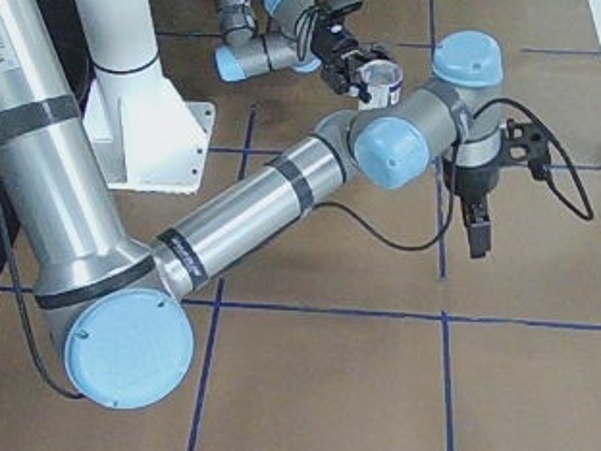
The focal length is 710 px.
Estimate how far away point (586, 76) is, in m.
1.631
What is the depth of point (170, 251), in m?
0.809
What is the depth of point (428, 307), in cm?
125.2
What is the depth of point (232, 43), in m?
1.477
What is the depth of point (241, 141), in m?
1.499
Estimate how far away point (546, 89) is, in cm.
160.7
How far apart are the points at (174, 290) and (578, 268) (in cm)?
81.3
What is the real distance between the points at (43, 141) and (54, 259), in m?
0.101
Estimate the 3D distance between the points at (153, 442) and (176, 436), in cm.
3.6
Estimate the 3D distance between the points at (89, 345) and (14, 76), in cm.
23.0
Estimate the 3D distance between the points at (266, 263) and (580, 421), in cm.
60.2
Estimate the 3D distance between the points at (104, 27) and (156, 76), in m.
0.132
